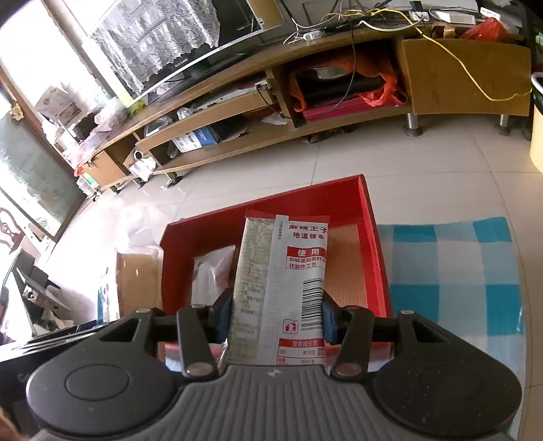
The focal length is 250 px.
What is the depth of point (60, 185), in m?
1.92
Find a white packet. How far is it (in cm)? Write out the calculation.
Location: (276, 326)
Edge pixels: (234, 289), (322, 291)
Apparent size = sqrt((322 - 234)^2 + (291 - 289)^2) = 88 px
True size ≈ 4.7 cm
Depth = focal length * true size / apparent size = 250 * 4.7 / 88 = 13.4 cm
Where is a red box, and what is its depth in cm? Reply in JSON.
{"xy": [342, 199], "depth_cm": 29.1}
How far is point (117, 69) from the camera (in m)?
0.84
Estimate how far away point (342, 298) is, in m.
0.26
